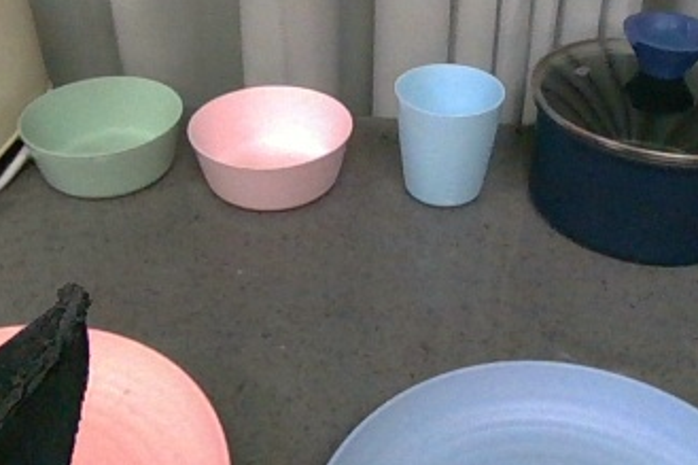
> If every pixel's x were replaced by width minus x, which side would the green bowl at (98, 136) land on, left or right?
right
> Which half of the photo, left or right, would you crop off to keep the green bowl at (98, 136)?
right
